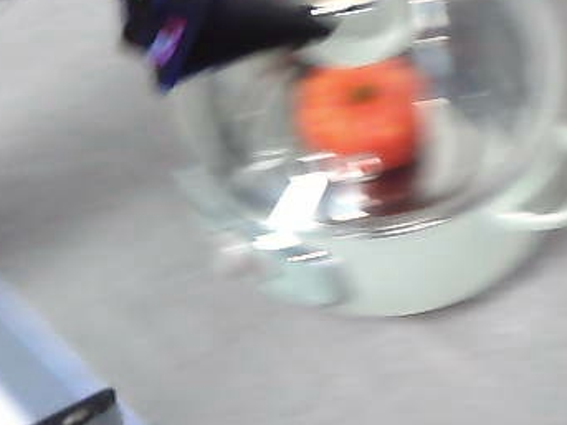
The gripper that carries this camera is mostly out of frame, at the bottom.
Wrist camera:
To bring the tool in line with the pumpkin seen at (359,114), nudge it left.
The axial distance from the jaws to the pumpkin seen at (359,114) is 345 millimetres.
